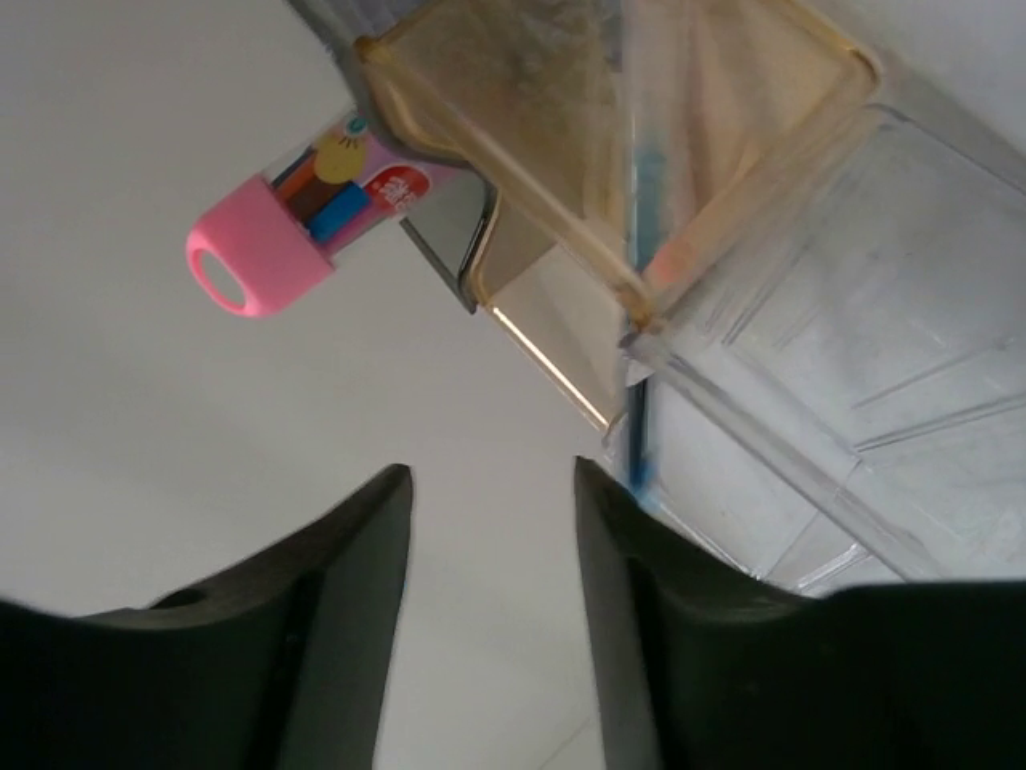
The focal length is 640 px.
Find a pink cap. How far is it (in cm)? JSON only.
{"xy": [247, 231], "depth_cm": 21.3}
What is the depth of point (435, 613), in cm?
64.7
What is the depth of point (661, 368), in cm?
10.4
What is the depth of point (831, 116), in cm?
11.2
